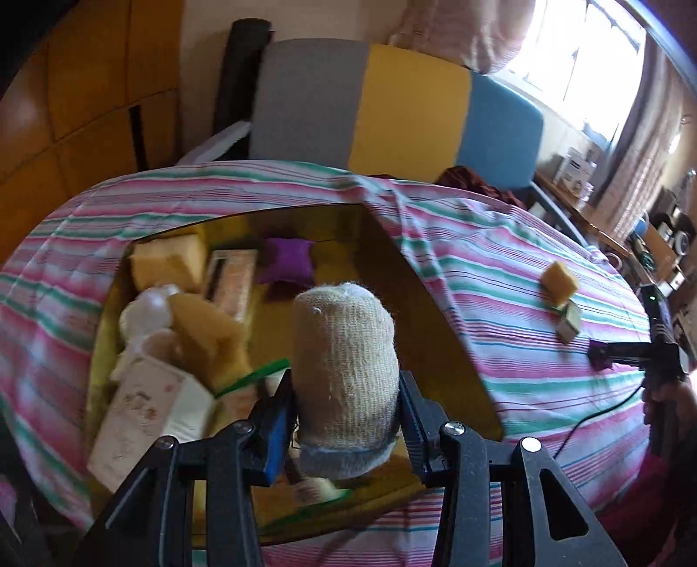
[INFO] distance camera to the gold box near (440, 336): 20.4 cm
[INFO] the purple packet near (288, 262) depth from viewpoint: 25.2 cm
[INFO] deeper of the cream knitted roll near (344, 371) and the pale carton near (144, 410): The pale carton
